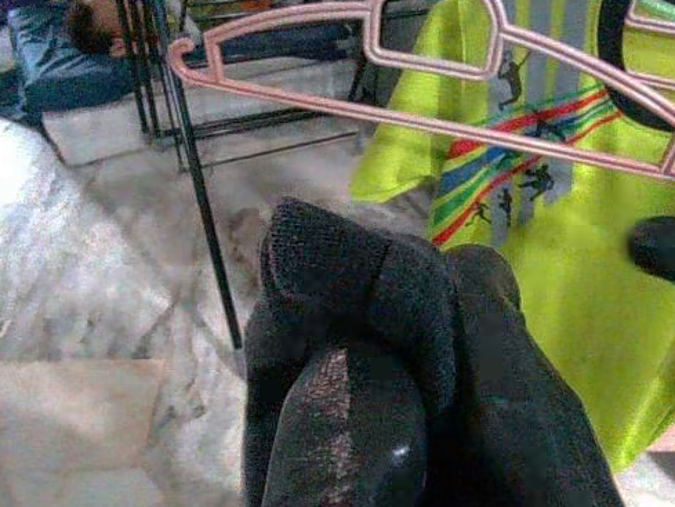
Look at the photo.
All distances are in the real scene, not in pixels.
Straight-line distance, the point at (656, 435) to the point at (409, 388)?
Approx. 694 millimeters
I need the actual distance from the point at (32, 391) to the point at (115, 315), not the on-screen one.
Approx. 177 millimeters
The point at (124, 347) vs the point at (630, 18): is the first one nearer the camera?
No
How far away from the viewer does the point at (416, 354) sit?
Approx. 68 millimeters
What distance is the point at (656, 435) from the camera at?
Approx. 627 millimeters
How far does the point at (409, 388) lie from the point of view of this shot?
Approx. 65 millimeters
How far from the camera would you say the point at (32, 391) is?
Approx. 944 millimeters
Not the pixel distance, the real one: how far is the point at (124, 347) from the point at (630, 18)?
Approx. 905 millimeters
